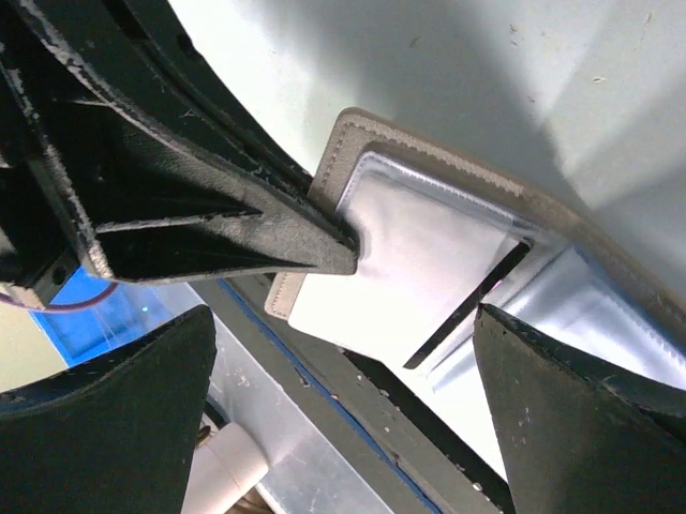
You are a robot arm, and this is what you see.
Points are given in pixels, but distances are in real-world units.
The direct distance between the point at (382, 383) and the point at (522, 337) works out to 16 cm.
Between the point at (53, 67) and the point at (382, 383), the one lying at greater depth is the point at (382, 383).
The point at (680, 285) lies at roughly 12 cm from the camera.
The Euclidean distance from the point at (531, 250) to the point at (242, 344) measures 30 cm.
